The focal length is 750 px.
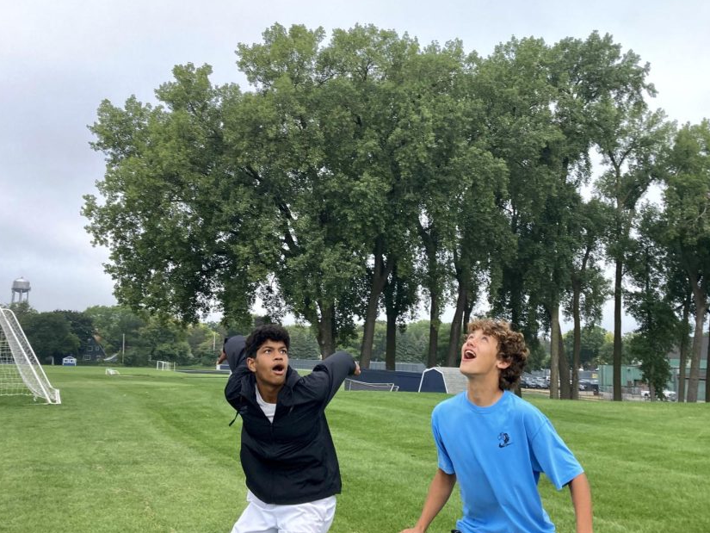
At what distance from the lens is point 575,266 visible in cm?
4419

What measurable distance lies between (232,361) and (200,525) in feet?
14.9

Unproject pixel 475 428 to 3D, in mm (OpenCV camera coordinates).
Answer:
(651, 870, 4065)

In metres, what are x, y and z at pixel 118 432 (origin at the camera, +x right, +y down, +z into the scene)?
(-5.44, 3.81, 17.73)

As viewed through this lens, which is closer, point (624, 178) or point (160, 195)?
point (160, 195)

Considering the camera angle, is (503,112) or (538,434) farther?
(503,112)

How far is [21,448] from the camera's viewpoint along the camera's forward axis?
596 inches

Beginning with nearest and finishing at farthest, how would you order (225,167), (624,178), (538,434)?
1. (538,434)
2. (225,167)
3. (624,178)

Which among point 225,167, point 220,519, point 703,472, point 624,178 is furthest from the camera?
point 624,178

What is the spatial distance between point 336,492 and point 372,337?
37615 mm

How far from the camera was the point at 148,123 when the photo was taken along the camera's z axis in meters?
42.4

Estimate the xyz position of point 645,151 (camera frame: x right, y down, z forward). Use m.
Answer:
(17.87, -7.11, 45.47)

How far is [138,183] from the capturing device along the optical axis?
126ft

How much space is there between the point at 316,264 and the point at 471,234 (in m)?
9.40

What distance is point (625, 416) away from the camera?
23402 mm

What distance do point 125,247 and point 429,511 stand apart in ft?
127

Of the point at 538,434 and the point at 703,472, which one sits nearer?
the point at 538,434

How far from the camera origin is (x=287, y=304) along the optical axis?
136 feet

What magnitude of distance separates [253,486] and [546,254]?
3892 cm

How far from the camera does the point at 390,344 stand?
47.4 m

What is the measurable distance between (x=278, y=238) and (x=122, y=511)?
2888 cm

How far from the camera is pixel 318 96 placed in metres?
39.1

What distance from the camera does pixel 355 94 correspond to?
3941 centimetres
